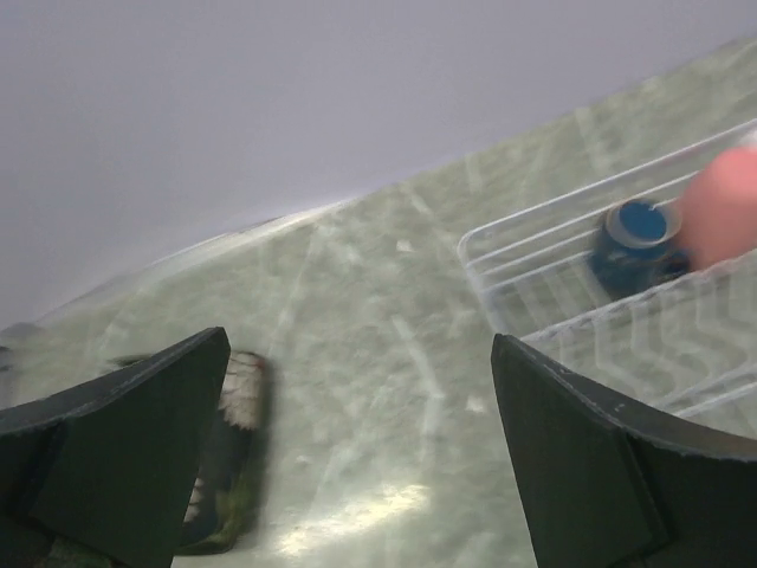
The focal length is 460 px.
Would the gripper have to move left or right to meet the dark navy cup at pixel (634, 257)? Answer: I'd say right.
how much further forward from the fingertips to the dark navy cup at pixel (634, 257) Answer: 18.6 cm.
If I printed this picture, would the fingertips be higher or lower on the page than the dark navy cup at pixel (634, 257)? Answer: The fingertips are lower in the picture.
